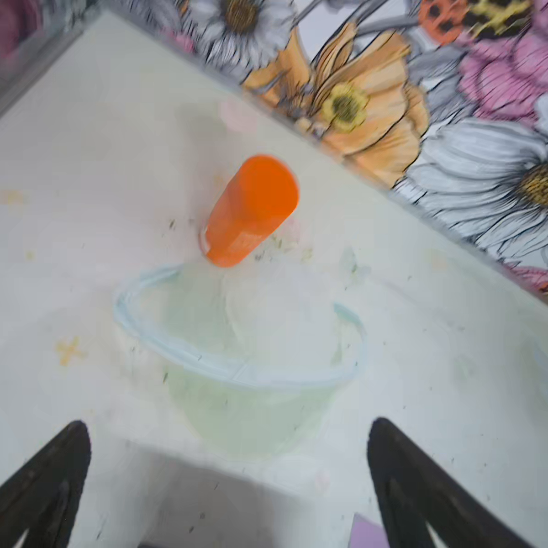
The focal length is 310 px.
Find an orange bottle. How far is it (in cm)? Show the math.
Location: (249, 209)
Edge pixels: (224, 191), (270, 234)
Span in pixels = √((270 − 224)² + (234 − 191)²) = 63 px
True span ≈ 4.8 cm
Distance = focal length × true span ÷ span in pixels = 310 × 4.8 ÷ 63 = 23.6 cm
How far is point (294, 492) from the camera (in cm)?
27.3
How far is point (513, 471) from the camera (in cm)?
37.2
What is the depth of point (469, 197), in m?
0.444
